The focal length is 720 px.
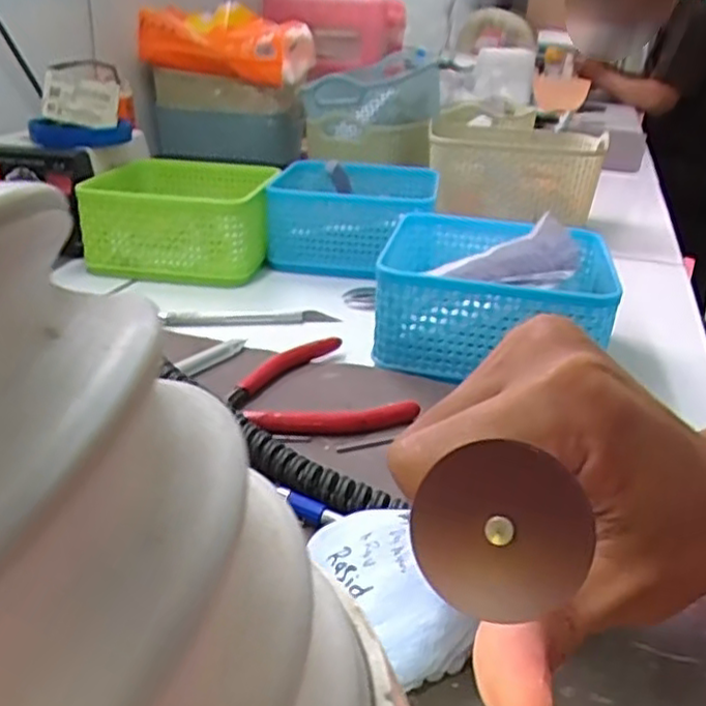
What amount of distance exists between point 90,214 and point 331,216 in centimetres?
17.1

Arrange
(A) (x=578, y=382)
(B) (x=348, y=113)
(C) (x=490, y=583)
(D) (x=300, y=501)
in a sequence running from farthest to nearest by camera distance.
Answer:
1. (B) (x=348, y=113)
2. (D) (x=300, y=501)
3. (A) (x=578, y=382)
4. (C) (x=490, y=583)

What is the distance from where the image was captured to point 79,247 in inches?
21.20

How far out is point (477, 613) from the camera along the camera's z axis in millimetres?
131

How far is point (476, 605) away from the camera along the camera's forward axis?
0.431 ft

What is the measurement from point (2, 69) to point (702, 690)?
650mm

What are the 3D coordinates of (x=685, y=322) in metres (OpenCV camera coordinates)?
(0.329, -0.030, 0.716)

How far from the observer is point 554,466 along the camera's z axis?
0.425ft

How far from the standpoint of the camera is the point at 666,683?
225 millimetres

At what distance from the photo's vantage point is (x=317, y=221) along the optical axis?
540 mm

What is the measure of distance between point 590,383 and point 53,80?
495 millimetres

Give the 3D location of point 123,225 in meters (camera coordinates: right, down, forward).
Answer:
(-0.160, -0.089, 0.505)

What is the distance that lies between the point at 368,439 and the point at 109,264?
0.272m

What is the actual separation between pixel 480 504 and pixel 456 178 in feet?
2.016

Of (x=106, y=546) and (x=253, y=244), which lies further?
(x=253, y=244)

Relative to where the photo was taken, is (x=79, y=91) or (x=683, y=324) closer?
(x=79, y=91)

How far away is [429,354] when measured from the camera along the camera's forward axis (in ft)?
1.296

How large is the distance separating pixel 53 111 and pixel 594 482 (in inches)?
19.79

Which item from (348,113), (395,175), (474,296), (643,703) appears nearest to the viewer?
(643,703)

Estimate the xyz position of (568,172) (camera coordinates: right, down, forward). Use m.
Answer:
(0.194, -0.163, 0.652)

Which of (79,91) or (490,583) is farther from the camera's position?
(79,91)

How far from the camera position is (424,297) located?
1.255ft

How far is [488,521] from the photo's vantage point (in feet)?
0.430
